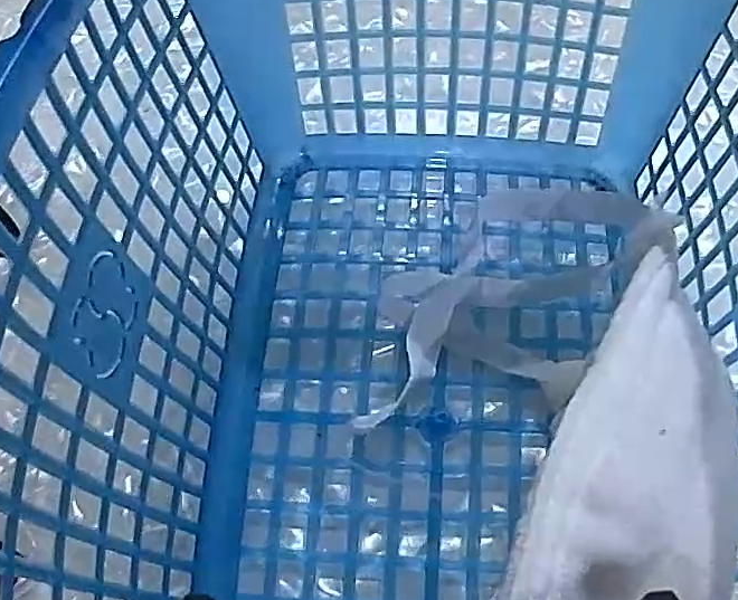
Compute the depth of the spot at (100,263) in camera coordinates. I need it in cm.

15.4 cm

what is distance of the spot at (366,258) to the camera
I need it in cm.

23.9 cm

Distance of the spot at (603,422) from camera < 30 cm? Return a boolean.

True

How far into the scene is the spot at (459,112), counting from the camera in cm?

23.7 cm

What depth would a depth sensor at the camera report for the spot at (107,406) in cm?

16.3 cm

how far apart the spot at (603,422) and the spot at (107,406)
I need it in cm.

11.7 cm

